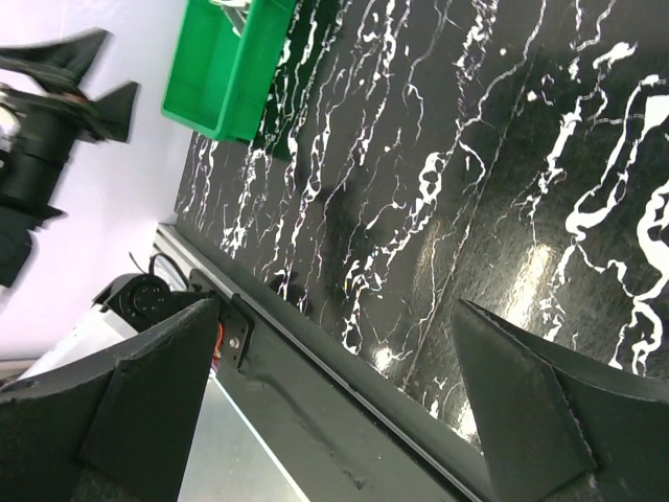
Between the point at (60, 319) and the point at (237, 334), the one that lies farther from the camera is the point at (60, 319).
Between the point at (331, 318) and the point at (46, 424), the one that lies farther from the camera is the point at (331, 318).
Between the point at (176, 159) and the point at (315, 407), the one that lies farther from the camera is the point at (176, 159).
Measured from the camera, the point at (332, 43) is 473 millimeters away.
